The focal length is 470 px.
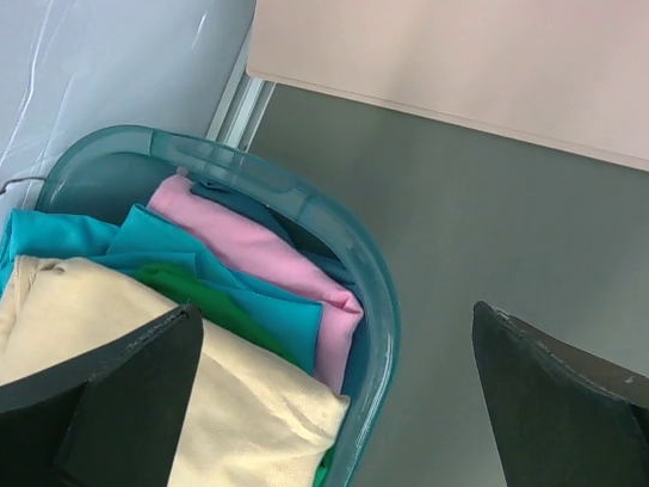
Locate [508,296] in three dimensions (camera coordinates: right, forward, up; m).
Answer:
(0.114, 0.285, -0.033)

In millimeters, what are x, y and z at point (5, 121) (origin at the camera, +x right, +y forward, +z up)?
(-178, 261, 68)

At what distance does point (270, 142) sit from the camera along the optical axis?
33.5cm

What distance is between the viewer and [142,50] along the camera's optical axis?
12.39 inches

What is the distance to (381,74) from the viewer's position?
0.300 m

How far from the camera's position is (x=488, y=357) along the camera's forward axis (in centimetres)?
13.1

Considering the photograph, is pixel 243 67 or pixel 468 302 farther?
pixel 243 67

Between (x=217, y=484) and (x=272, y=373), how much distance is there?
63 mm

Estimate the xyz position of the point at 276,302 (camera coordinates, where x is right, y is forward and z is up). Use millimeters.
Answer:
(-29, 278, -35)

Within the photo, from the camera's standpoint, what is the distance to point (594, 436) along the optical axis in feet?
0.251

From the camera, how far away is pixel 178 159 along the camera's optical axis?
26.5cm

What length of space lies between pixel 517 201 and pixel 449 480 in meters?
0.188

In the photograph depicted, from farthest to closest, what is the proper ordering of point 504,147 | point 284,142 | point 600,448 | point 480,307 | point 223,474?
1. point 284,142
2. point 504,147
3. point 223,474
4. point 480,307
5. point 600,448

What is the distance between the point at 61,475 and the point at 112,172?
259 millimetres

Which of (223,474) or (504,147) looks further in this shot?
(504,147)

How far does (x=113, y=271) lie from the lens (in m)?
0.272

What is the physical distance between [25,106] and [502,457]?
294 mm

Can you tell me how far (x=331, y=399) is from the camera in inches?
9.14

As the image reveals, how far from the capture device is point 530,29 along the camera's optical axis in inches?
10.48

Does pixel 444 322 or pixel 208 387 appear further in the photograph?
pixel 444 322

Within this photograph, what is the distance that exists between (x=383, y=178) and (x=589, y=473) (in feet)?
0.802

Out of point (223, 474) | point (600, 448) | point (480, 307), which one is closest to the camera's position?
point (600, 448)

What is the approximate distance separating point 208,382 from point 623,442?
0.690ft
